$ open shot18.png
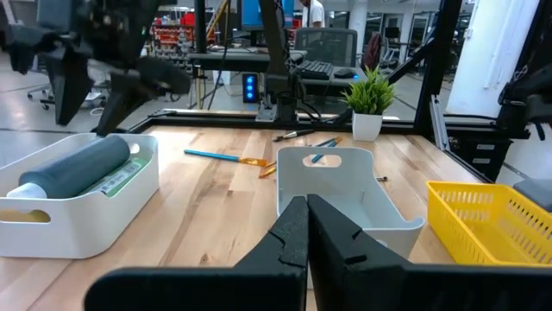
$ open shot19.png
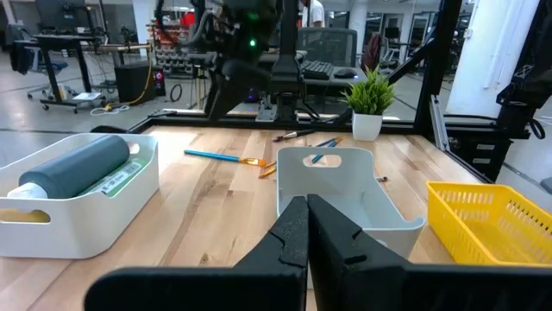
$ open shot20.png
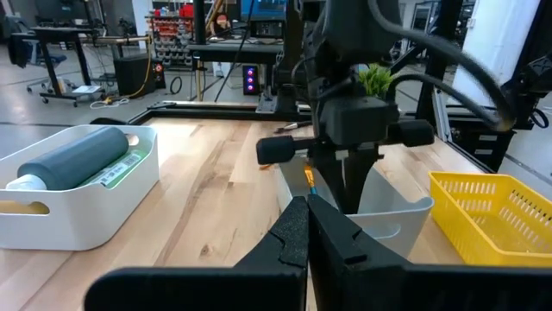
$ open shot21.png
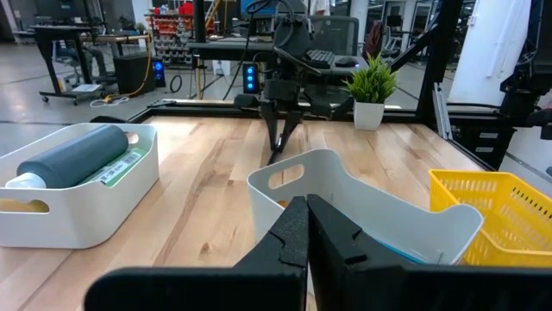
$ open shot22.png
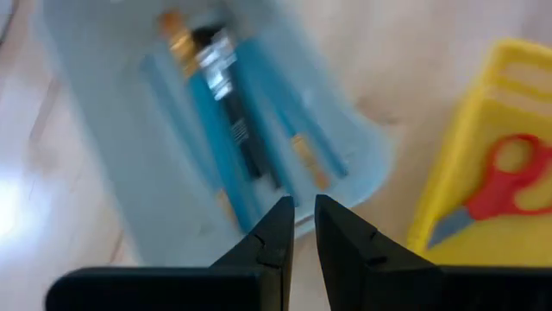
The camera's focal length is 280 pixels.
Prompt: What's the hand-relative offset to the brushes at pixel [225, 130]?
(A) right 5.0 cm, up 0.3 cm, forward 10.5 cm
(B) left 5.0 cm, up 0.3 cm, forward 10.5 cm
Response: (B)

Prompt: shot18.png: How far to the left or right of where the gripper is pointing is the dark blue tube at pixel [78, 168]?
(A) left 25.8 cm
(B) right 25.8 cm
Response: (A)

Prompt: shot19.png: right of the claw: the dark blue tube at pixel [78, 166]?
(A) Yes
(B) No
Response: (B)

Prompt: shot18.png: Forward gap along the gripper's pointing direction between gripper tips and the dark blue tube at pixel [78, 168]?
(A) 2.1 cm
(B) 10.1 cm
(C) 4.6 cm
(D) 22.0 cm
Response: (D)

